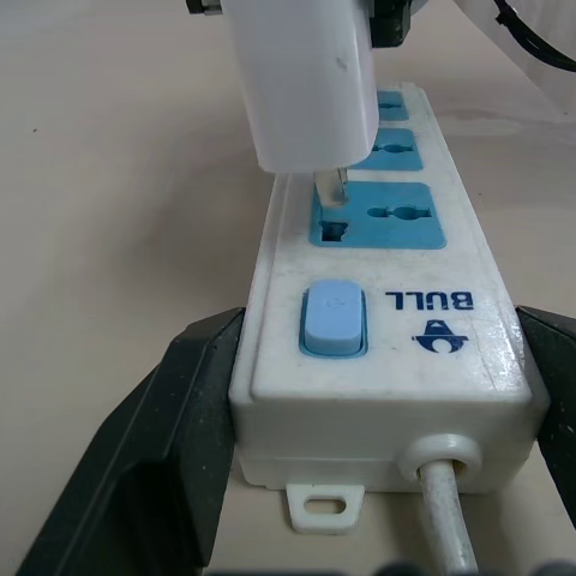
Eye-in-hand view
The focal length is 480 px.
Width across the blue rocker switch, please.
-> 12 mm
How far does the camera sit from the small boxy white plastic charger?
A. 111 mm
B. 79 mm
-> B.
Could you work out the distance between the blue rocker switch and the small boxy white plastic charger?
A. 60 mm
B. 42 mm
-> B.
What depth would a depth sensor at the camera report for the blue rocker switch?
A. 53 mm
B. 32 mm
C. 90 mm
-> C.
